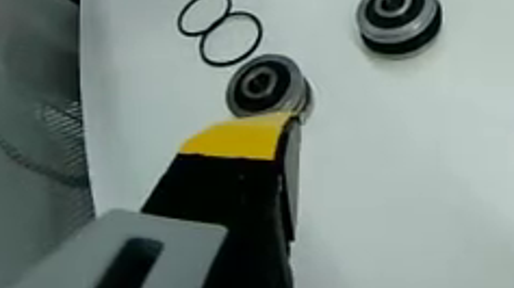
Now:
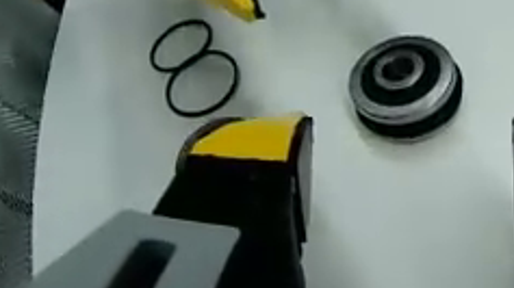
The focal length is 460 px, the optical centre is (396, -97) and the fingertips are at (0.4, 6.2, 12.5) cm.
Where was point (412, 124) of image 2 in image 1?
[406, 41]
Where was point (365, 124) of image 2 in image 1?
[370, 47]
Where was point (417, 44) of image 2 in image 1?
out of view
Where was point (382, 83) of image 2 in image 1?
[381, 13]
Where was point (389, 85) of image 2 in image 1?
[386, 14]
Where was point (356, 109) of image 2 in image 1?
[361, 33]
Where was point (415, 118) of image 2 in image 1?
[407, 36]
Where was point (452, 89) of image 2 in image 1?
[433, 16]
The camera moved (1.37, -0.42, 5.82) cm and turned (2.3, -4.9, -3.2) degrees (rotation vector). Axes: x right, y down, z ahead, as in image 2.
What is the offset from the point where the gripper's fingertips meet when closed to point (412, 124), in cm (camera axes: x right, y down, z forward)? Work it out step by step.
In image 1: (406, 41)
Lens distortion: too large to triangulate
Estimated depth ≈ 15.0 cm
Right of the camera ≈ 0.6 cm
Down from the camera ≈ 7.8 cm
Offset = (right, down, depth) − fingertips = (0.6, 7.8, 15.0) − (0.4, 6.2, 12.5) = (0.2, 1.6, 2.5) cm
If I closed now, would that point be between the fingertips? no
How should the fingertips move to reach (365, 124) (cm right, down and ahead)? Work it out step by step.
In image 1: (370, 47)
Lens distortion: too large to triangulate
Estimated depth ≈ 16.2 cm
Right of the camera ≈ -1.2 cm
Down from the camera ≈ 8.5 cm
Offset = (right, down, depth) − fingertips = (-1.2, 8.5, 16.2) − (0.4, 6.2, 12.5) = (-1.6, 2.3, 3.7) cm
If I closed now, would that point be between the fingertips? no
